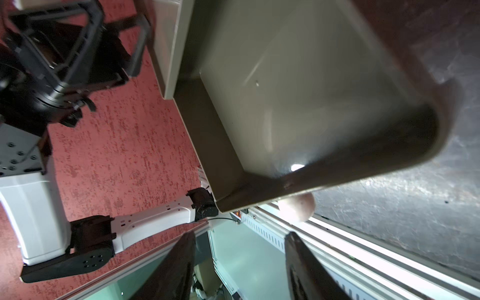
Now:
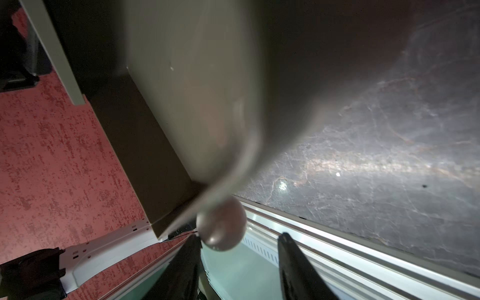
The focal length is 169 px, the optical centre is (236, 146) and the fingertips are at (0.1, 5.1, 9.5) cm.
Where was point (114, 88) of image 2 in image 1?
[191, 90]
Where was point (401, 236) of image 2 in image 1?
[420, 242]
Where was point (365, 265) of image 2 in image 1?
[380, 264]
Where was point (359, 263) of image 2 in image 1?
[375, 262]
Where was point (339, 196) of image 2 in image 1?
[366, 202]
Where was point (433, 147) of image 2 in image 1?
[458, 171]
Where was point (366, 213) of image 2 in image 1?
[389, 219]
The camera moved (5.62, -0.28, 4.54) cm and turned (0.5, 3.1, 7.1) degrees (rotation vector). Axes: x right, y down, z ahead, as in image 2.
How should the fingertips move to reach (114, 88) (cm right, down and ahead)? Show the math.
Same point in image 1: (191, 90)
Lens distortion: small
Corrected for the turn = (191, 90) rotated by (-0.5, -3.1, -7.1) degrees = (175, 97)
Parallax in x = 175 - 114 = 61 px
Pixels from centre = 175 - 236 = -61 px
Depth = (focal length * move right - pixels from centre * move ahead) / parallax = (169 * 5.62 - (-61) * 4.54) / 61 = (949.78 - (-276.94)) / 61 = 1226.72 / 61 = 20.1 cm
Right of the camera: about -14.7 cm
Down from the camera: about -6.5 cm
Offset = (right, down, depth) - fingertips = (-14.7, -6.5, 20.1) - (0.1, 5.1, 9.5) = (-14.8, -11.6, 10.6) cm
Between the fingers? no
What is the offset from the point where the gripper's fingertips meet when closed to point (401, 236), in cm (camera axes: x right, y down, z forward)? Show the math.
Same point in image 1: (420, 242)
Lens distortion: small, but non-square pixels can throw off triangulation
Estimated depth: about 17.7 cm
Right of the camera: about 17.4 cm
Down from the camera: about 8.8 cm
Offset = (right, down, depth) - fingertips = (17.4, 8.8, 17.7) - (0.1, 5.1, 9.5) = (17.3, 3.7, 8.2) cm
Between the fingers? no
